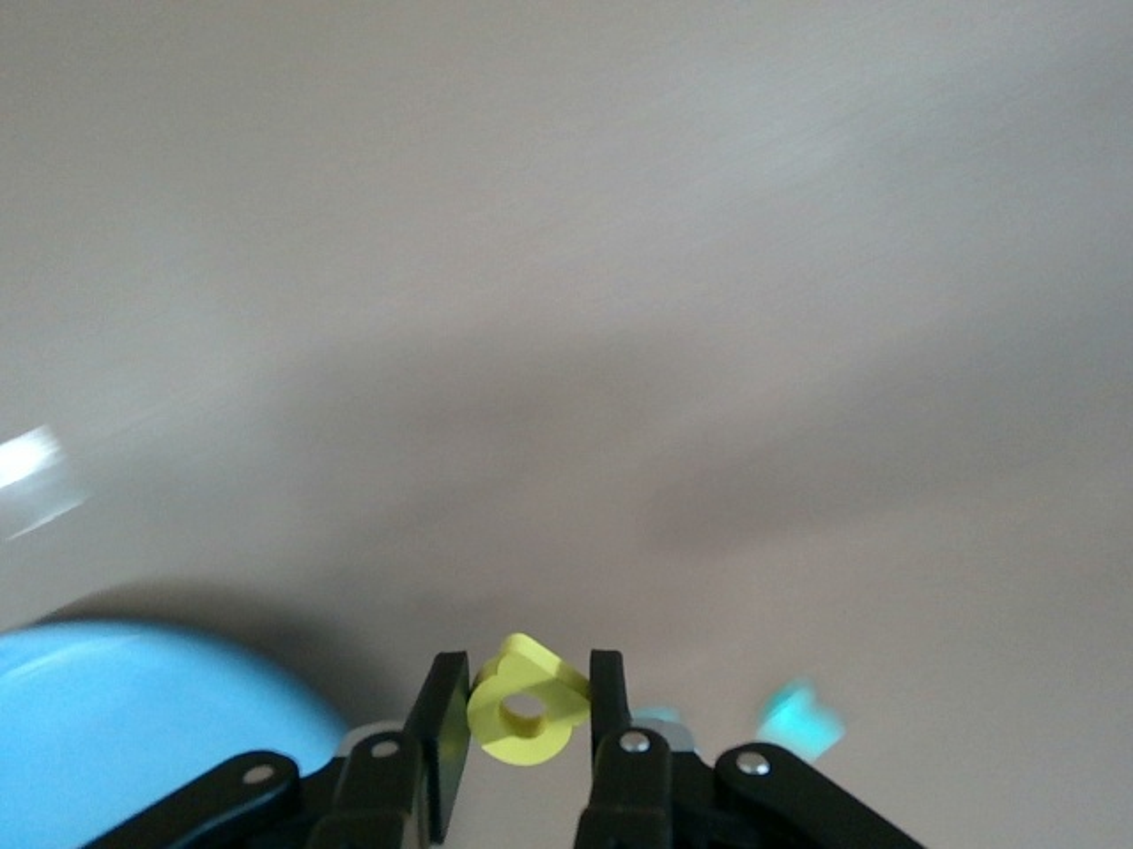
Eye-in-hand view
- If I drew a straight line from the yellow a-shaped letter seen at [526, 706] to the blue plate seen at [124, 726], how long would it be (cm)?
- ~19.0 centimeters
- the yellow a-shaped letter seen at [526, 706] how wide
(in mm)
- I'd put it at 25 millimeters.
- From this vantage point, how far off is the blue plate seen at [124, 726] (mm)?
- That's 253 millimeters.
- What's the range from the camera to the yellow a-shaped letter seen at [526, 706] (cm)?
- 15.6 centimeters from the camera.
